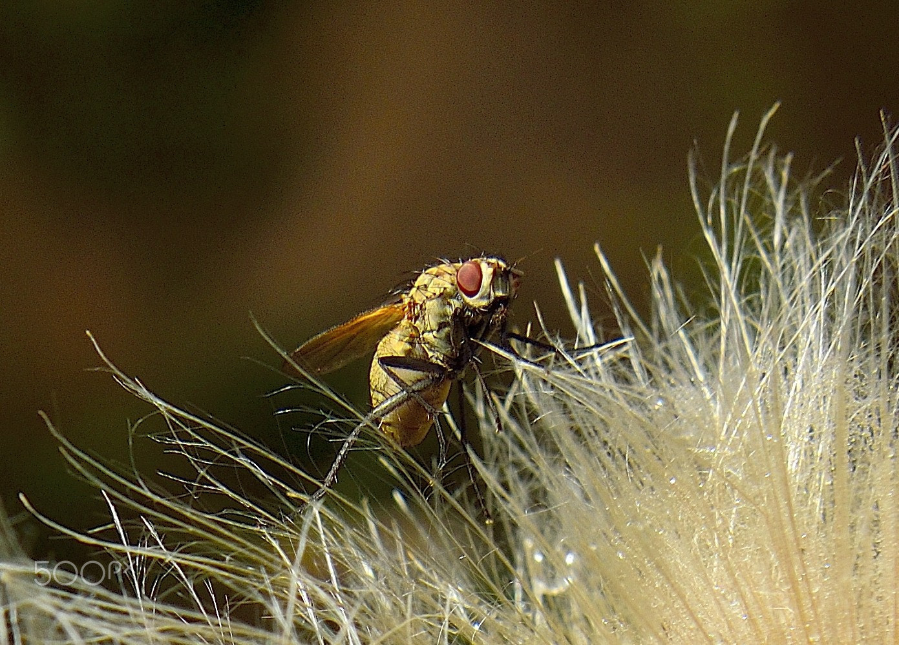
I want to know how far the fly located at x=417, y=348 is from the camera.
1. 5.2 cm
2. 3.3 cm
1
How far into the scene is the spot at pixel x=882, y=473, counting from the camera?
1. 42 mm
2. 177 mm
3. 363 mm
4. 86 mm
1
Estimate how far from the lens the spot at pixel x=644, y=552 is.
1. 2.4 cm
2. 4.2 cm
2
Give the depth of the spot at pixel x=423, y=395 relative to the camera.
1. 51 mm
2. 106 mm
1
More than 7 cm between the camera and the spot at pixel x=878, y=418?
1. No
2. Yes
1
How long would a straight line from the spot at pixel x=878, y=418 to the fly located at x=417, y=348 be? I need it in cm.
1.7 cm.
